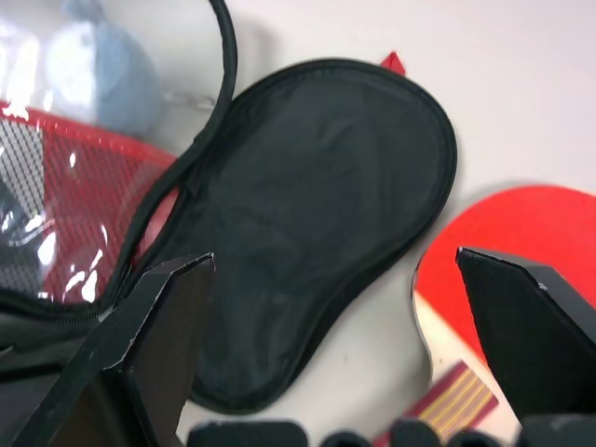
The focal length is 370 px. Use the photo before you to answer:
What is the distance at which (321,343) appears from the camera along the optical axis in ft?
0.73

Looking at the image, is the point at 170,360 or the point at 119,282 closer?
the point at 170,360

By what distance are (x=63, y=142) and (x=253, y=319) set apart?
0.555ft

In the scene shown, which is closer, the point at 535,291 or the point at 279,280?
the point at 535,291

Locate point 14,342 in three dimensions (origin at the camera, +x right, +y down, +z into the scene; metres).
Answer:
(-0.172, 0.073, 0.224)

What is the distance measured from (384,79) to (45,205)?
0.26m

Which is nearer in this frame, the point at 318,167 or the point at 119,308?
the point at 119,308

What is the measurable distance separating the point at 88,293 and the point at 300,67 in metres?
0.23

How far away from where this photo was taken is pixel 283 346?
216mm

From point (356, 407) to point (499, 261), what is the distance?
0.16 metres

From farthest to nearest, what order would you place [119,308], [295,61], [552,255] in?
[295,61] → [552,255] → [119,308]

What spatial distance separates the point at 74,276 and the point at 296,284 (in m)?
0.14

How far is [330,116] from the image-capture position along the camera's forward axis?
28.6 centimetres

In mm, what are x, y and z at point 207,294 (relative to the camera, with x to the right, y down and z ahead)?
(-22, 18, 95)

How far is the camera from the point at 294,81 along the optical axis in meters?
0.30

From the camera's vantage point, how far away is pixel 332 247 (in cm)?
24.1

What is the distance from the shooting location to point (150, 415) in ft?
0.20

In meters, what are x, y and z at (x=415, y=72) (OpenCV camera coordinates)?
(0.106, -0.131, 0.312)

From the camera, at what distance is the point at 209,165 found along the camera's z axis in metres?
0.27

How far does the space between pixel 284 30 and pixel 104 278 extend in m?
0.27

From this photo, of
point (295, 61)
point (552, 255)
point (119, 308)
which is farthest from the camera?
point (295, 61)

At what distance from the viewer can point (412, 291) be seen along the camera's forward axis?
0.750 feet

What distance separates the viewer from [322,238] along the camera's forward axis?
0.24m
